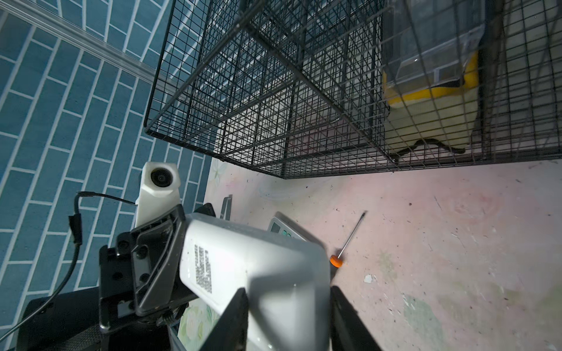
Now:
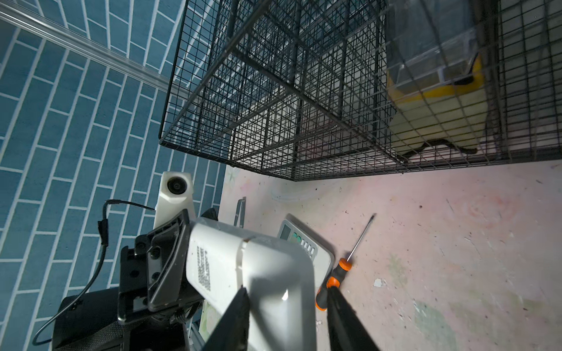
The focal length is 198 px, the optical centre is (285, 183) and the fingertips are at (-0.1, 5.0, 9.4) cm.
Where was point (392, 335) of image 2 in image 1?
[381, 329]
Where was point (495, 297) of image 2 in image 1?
[479, 289]
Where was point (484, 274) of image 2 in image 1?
[469, 267]
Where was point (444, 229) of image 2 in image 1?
[432, 225]
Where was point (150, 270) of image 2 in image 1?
[136, 271]
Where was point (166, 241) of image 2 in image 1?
[154, 239]
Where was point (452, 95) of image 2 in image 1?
[447, 95]
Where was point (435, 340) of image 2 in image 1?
[423, 332]
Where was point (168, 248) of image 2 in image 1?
[158, 247]
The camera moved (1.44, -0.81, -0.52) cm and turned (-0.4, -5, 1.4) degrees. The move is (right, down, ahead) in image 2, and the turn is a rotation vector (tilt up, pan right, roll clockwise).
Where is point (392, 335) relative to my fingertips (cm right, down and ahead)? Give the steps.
Same point in image 1: (381, 329)
Lens distortion: small
With the camera's turn undone = (381, 329) rotated by (0.4, 5, -1.4) degrees = (407, 331)
Disparity in x = 407 − 392 = 15 px
Pixels from centre = 407 − 285 = 122 px
Depth = (focal length × move right − pixels from centre × move ahead) ÷ disparity = (198 × 1.44 − 122 × (-0.52)) ÷ 15 = (285.12 − (-63.44)) ÷ 15 = 348.56 ÷ 15 = 23.2 cm
Right of the camera ≈ 12.4 cm
Down from the camera ≈ 16.6 cm
Offset = (right, down, depth) − fingertips = (12.4, 16.6, 23.2) − (-0.1, 5.0, 9.4) = (12.5, 11.6, 13.8) cm
Between the fingers? no
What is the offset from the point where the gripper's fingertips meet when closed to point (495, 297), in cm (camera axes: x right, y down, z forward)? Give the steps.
Same point in image 1: (479, 289)
Lens distortion: small
With the camera's turn undone = (479, 289) rotated by (0.4, 5, -1.4) degrees = (518, 292)
Disparity in x = 518 − 495 = 23 px
Pixels from centre = 518 − 285 = 233 px
Depth = (focal length × move right − pixels from centre × move ahead) ÷ disparity = (198 × 1.44 − 233 × (-0.52)) ÷ 23 = (285.12 − (-121.16)) ÷ 23 = 406.28 ÷ 23 = 17.7 cm
Right of the camera ≈ 18.8 cm
Down from the camera ≈ 9.6 cm
Offset = (right, down, depth) − fingertips = (18.8, 9.6, 17.7) − (-0.1, 5.0, 9.4) = (18.9, 4.6, 8.3) cm
Between the fingers? no
